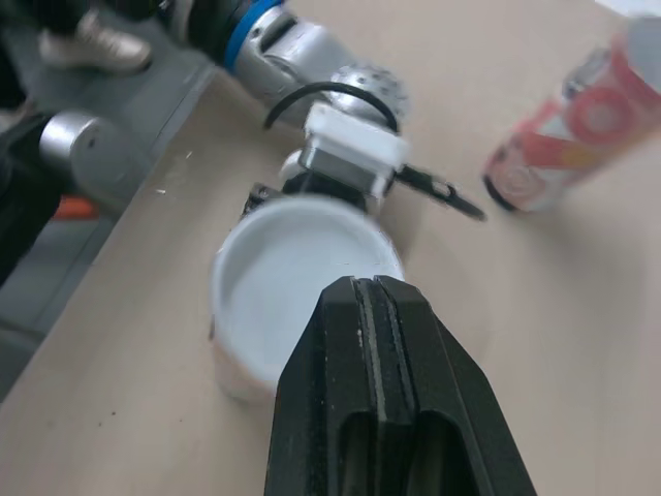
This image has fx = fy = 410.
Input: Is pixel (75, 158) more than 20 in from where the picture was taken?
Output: no
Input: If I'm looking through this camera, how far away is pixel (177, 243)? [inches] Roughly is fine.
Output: 11
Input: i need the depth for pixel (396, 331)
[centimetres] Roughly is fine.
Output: 7
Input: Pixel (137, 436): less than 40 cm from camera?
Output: yes
